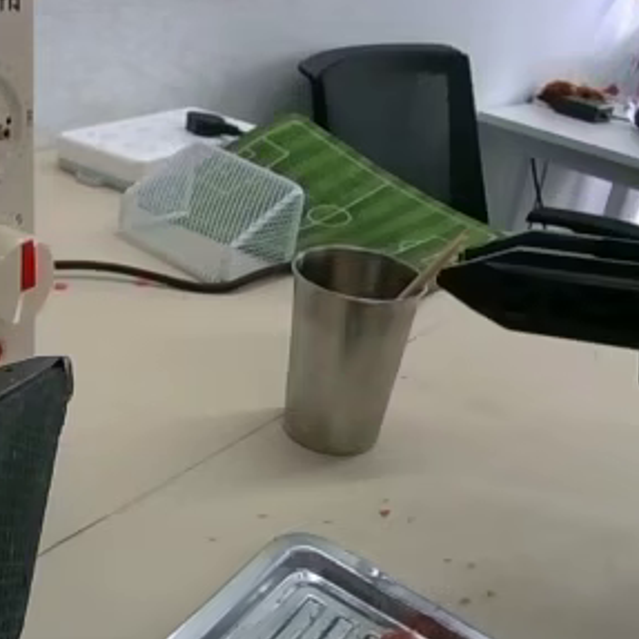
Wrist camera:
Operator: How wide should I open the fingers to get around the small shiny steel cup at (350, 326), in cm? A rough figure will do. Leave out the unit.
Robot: 5
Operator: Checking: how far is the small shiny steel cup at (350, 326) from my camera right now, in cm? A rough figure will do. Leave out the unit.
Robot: 39
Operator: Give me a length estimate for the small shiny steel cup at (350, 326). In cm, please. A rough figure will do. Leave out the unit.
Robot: 10
